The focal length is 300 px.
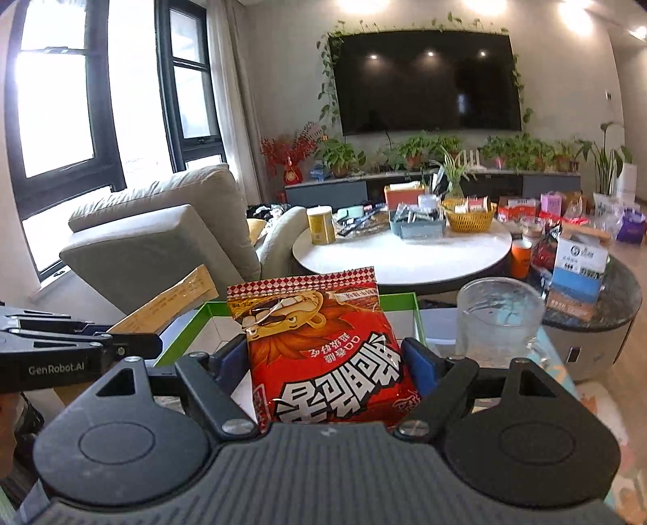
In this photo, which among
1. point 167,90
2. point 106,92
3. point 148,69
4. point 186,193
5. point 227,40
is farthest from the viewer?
point 227,40

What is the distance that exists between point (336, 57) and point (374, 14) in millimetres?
538

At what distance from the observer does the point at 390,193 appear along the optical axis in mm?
1182

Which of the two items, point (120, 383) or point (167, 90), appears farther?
point (167, 90)

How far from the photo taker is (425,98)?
2.05 metres

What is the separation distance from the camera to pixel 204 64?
1.86 m

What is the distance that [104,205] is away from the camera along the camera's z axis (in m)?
0.63

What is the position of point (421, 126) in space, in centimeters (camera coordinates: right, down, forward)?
(76.4, -116.3, 217.2)

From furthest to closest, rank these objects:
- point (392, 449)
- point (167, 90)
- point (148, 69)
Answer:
point (167, 90) → point (148, 69) → point (392, 449)

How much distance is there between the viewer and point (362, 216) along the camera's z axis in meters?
1.07

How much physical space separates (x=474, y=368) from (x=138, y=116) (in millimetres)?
1983

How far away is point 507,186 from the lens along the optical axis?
208.2 cm

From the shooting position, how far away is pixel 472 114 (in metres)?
2.02

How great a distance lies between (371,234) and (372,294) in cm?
89.4

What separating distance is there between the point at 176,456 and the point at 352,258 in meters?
0.83

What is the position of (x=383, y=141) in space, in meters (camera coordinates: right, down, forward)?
(0.467, -1.054, 2.295)

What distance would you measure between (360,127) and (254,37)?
1.31 m

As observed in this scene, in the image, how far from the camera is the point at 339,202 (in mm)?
2369

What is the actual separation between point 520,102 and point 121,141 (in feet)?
9.61

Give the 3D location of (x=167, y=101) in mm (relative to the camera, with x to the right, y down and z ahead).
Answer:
(-1056, -1106, 1549)

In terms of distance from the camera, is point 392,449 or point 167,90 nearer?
point 392,449

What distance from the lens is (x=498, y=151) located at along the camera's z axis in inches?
80.30

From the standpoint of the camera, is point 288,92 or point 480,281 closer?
point 480,281
